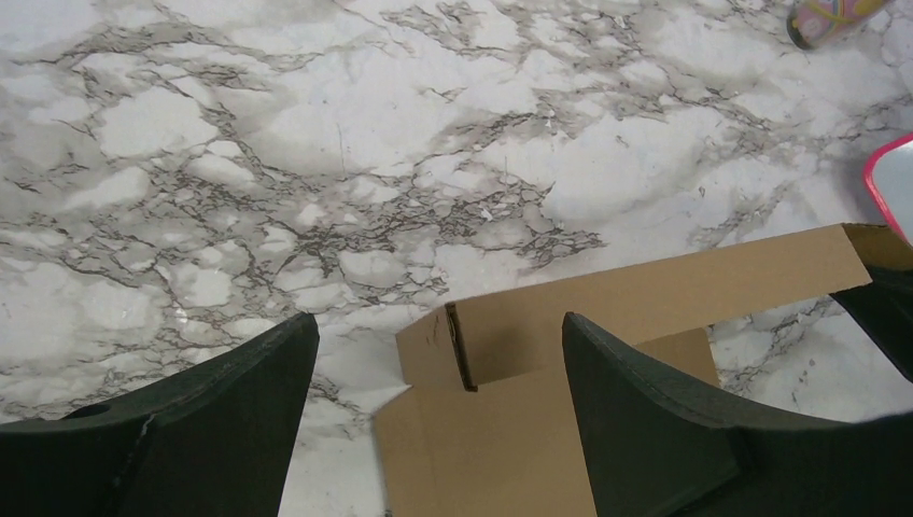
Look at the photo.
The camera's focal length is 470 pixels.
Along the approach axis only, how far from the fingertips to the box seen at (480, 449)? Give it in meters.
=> 0.015 m
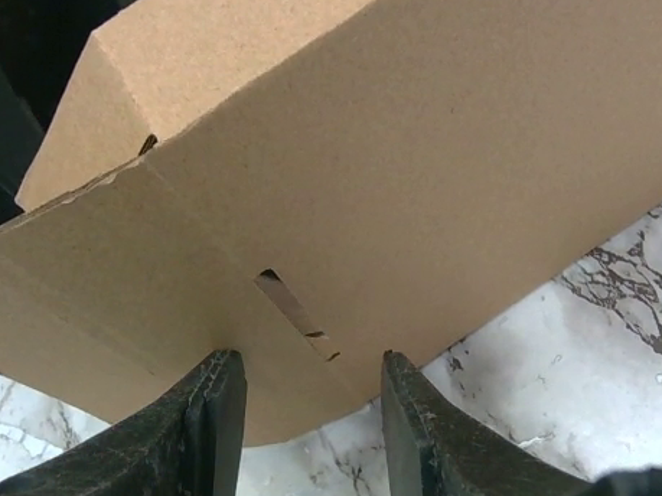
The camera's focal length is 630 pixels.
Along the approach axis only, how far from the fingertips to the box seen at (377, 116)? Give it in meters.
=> 0.017 m
